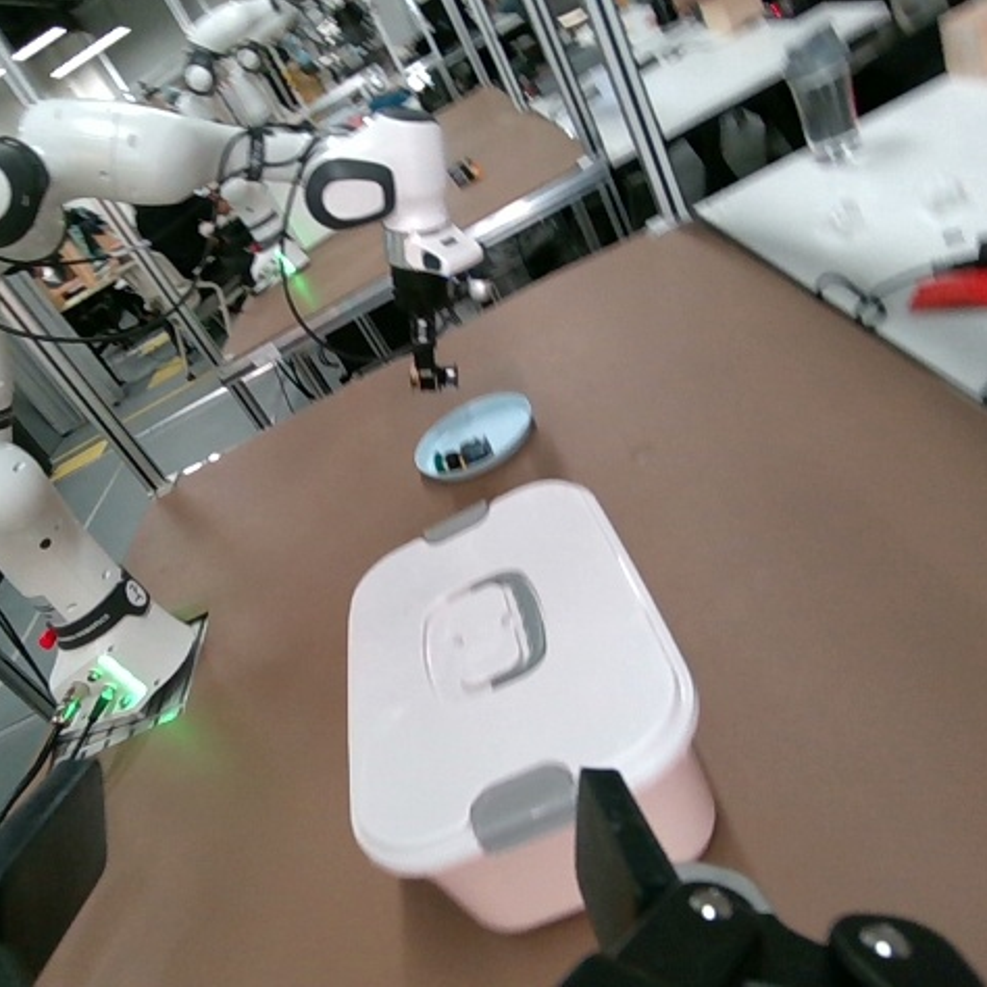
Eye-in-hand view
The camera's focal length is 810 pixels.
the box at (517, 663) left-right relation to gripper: right
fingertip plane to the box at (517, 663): 38cm
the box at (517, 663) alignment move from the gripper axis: 9cm to the right / 10cm down
